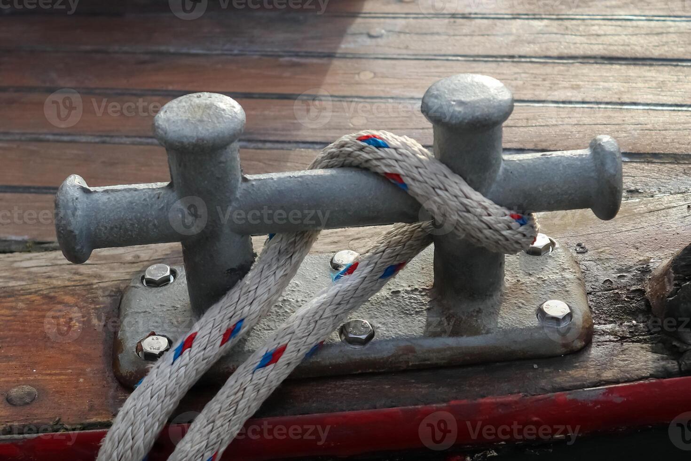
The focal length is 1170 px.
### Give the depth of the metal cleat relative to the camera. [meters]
0.734 m.

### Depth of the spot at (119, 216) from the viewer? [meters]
0.716 m.

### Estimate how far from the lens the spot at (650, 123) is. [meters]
1.013 m.

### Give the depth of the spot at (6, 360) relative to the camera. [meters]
0.798 m.

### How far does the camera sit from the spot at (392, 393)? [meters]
0.765 m.

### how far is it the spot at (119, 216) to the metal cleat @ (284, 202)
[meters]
0.102 m.

